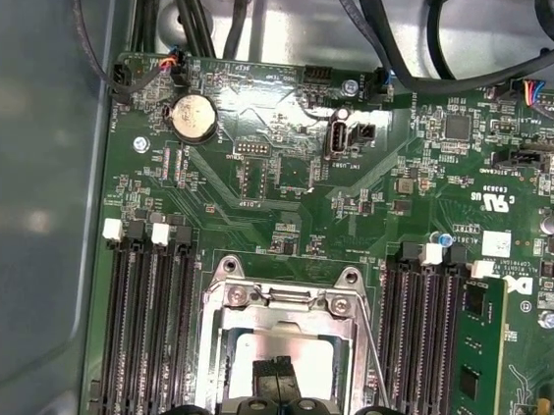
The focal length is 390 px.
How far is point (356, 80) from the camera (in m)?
0.182
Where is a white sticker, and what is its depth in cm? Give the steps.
Position in the image: (496, 241)
Edge pixels: (483, 243), (510, 245)
Apparent span = √((510 - 483)² + (245 - 243)²) = 27 px
True span ≈ 1.3 cm
Depth = focal length · true span / apparent span = 390 · 1.3 / 27 = 18.8 cm
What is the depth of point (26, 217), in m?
0.128
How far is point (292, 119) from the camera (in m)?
0.182
